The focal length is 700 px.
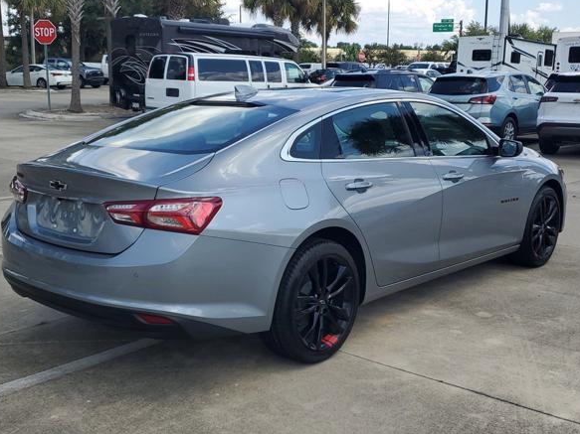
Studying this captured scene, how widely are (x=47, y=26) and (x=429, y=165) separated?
2044cm

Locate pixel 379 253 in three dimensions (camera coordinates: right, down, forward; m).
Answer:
(0.57, 0.23, 4.42)

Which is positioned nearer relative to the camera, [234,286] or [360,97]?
[234,286]

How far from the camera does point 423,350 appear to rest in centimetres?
433

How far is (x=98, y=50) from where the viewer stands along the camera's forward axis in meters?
56.5

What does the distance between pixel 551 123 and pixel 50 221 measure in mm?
12069

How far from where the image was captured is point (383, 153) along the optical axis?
15.1ft

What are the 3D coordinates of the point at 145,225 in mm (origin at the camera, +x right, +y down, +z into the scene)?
(-717, 45, 3463)

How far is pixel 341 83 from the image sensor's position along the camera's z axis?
16.0m

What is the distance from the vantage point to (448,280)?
19.1 ft

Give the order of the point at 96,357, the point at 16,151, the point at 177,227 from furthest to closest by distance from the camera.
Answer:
the point at 16,151, the point at 96,357, the point at 177,227

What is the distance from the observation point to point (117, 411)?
3.54 meters

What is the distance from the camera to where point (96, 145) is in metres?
4.26

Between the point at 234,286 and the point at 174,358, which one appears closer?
the point at 234,286

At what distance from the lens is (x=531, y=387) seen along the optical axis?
3839mm

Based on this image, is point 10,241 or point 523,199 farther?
point 523,199

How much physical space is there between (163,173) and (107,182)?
0.94 ft

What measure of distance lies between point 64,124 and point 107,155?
1802 cm

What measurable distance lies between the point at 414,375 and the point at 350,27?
44802mm

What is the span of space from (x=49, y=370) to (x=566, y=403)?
287 centimetres

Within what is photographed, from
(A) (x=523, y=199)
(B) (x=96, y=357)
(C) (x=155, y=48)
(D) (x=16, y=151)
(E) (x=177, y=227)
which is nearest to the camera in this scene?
(E) (x=177, y=227)

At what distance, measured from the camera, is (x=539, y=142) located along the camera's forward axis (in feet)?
48.0

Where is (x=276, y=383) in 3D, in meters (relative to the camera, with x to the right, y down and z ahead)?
(-0.08, 0.93, 3.86)
